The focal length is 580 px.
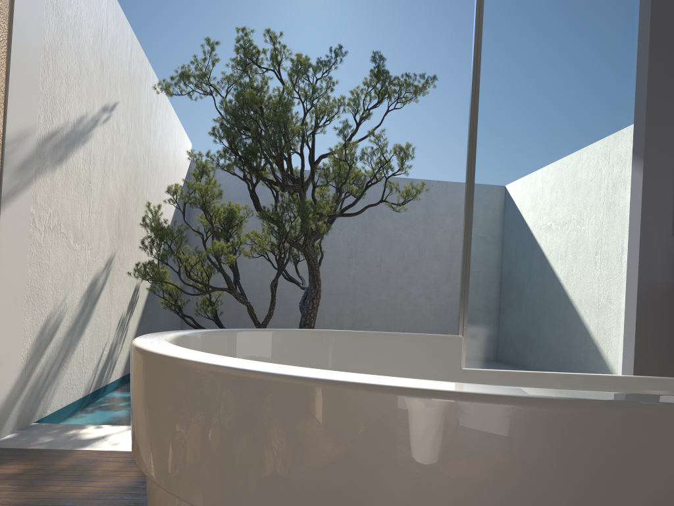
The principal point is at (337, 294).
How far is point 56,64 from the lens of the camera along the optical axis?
335 centimetres

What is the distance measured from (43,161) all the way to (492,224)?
2.49m

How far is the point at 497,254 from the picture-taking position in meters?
3.04

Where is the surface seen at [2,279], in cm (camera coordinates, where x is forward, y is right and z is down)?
(283, -163, -8)

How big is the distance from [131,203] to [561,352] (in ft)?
12.8

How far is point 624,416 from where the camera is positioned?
413 millimetres

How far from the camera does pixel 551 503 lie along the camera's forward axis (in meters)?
0.42

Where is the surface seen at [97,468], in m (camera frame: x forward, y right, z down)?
(2.52, -1.04, 0.75)

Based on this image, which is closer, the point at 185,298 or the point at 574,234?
the point at 574,234

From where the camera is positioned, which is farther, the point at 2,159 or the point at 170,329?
the point at 170,329

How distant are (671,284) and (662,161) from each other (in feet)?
2.10

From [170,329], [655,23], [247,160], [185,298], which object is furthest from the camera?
[185,298]

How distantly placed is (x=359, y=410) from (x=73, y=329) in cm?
389

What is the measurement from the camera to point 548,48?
3076 millimetres

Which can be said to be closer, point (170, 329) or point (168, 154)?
point (168, 154)

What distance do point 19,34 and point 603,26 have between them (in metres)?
3.00

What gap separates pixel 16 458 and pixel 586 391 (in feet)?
9.07

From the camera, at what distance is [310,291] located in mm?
5881

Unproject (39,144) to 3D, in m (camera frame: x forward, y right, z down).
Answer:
(3.19, -1.63, -0.82)

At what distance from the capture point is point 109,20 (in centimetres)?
431

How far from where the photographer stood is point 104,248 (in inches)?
178

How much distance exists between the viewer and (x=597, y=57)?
3.11m

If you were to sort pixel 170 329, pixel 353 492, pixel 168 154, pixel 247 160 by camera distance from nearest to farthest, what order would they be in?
1. pixel 353 492
2. pixel 247 160
3. pixel 168 154
4. pixel 170 329
